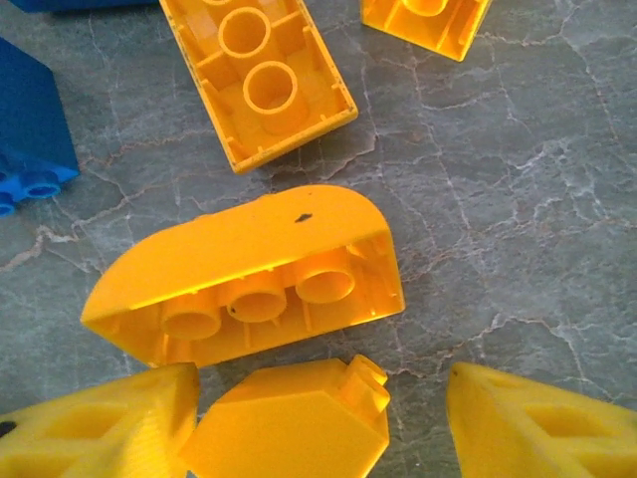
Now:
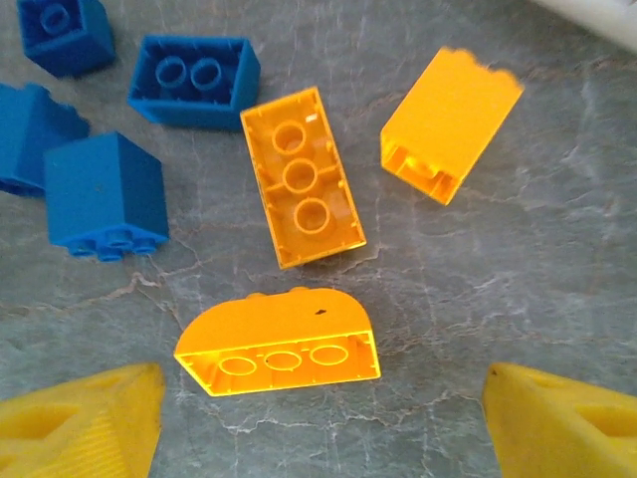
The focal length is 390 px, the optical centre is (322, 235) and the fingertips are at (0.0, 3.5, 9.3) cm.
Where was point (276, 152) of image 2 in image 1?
[203, 6]
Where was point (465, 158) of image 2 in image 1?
out of view
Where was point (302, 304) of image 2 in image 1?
[273, 213]
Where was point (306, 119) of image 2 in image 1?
out of view
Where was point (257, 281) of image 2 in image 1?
[210, 208]
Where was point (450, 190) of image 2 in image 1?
[468, 29]
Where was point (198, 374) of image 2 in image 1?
[133, 347]
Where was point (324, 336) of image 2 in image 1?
[315, 251]
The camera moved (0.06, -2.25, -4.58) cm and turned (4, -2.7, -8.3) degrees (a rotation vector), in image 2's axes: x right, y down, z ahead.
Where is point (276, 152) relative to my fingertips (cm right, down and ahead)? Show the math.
In image 1: (203, 6)
Lens distortion: small
Without the rotation = (203, 6) rotated by (-4, 2.7, 8.3) degrees = (257, 31)
Shift in y = 31 - 152 = -121 px
Pixels from centre = 31 - 235 = -204 px
Depth = (focal length · move down - pixels from centre · move ahead) / shift = (390 · (-2.25) - (-204) · (-4.58)) / (-121) = (-877.5 - 934.32) / (-121) = -1811.82 / (-121) = 15.0 cm
Right of the camera = (x - centre x) · depth / focal length = (276 - 322) · 15.0 / 390 = -1.8 cm
Down from the camera = (y - centre y) · depth / focal length = (152 - 235) · 15.0 / 390 = -3.2 cm
From the fingertips = (right, down, depth) - fingertips = (-1.8, -3.2, 15.0) - (0.0, 3.5, 9.3) = (-1.8, -6.7, 5.7) cm
Would the fingertips close on that exact spot? no
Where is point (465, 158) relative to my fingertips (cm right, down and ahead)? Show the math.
In image 1: out of view, so can't triangulate
Estimated depth ≈ 12.6 cm
Right of the camera = (x - centre x) · depth / focal length = (465 - 322) · 12.6 / 390 = 4.6 cm
Down from the camera = (y - centre y) · depth / focal length = (158 - 235) · 12.6 / 390 = -2.5 cm
From the fingertips = (right, down, depth) - fingertips = (4.6, -2.5, 12.6) - (0.0, 3.5, 9.3) = (4.6, -6.0, 3.3) cm
Would the fingertips close on that exact spot? no
